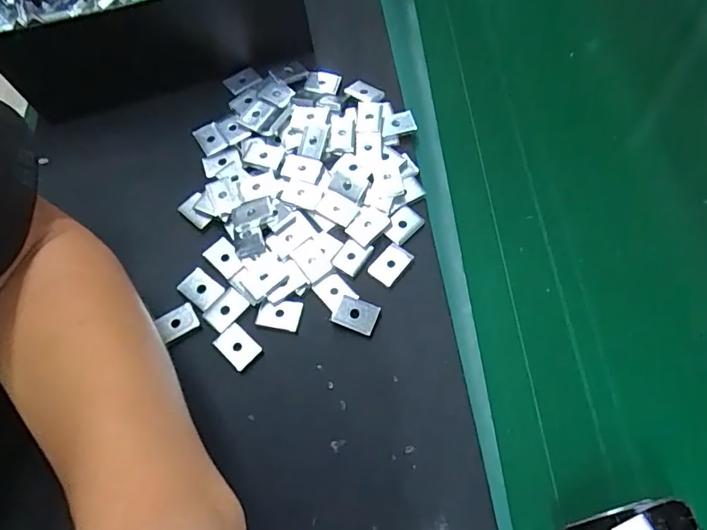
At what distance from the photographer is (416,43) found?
571 millimetres

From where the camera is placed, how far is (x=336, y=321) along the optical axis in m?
0.323

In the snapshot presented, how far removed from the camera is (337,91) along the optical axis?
0.422 metres

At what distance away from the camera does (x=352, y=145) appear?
0.374m

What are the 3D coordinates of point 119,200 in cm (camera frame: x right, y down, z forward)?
(-17.3, -4.8, 37.9)

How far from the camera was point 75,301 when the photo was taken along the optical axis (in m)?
0.251

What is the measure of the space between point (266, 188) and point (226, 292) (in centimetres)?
8.0

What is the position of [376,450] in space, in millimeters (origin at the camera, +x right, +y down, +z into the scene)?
(14, 110, 292)

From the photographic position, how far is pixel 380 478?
0.285 metres

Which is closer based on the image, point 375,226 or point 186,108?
point 375,226

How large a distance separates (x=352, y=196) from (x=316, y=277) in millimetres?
67

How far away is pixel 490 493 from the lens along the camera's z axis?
275 millimetres

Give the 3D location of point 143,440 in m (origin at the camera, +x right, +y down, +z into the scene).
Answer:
(-0.080, 0.067, 0.195)

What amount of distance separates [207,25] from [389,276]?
260 mm

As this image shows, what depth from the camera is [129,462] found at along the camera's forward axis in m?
0.186

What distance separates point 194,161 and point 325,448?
240mm

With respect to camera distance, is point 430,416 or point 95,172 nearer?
point 430,416

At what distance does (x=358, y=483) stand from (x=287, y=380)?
7.6 centimetres

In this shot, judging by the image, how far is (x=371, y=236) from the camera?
0.346 meters

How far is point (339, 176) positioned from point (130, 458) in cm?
23.7
